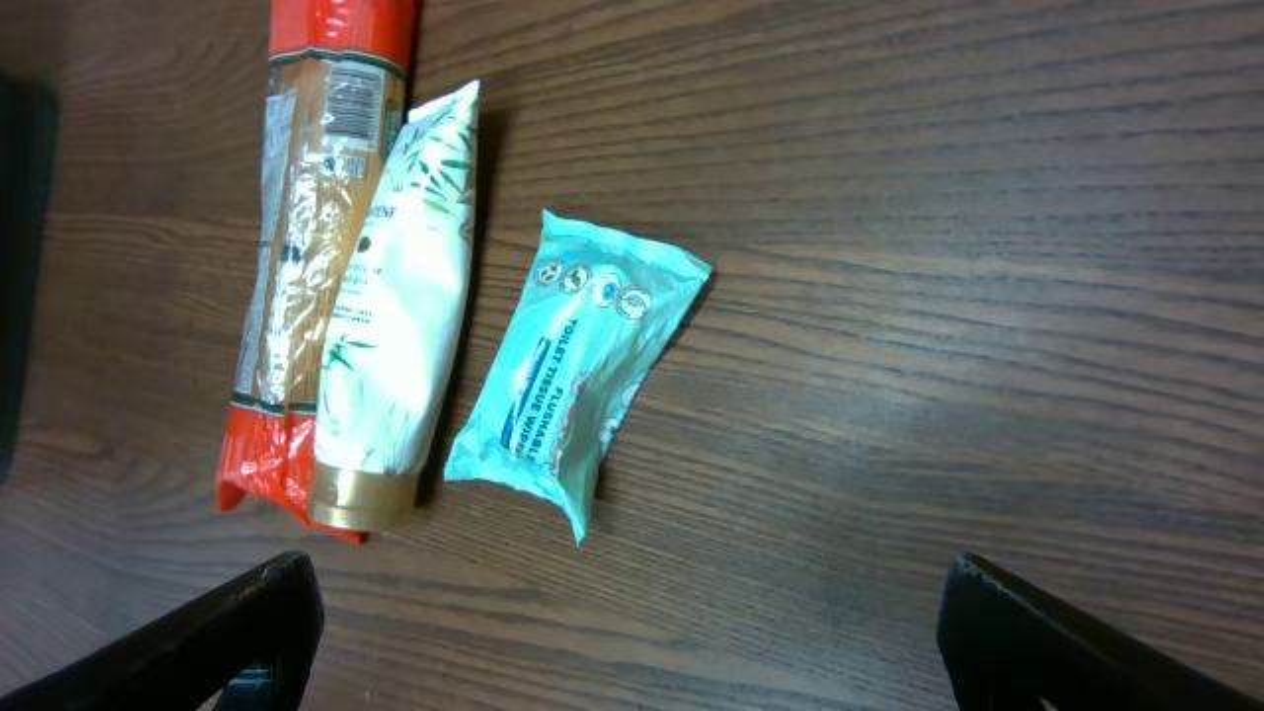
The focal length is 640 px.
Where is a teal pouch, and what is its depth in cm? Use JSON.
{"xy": [617, 283], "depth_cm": 26.0}
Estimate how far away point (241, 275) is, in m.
0.397
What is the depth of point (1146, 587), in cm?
20.2
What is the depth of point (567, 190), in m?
0.303
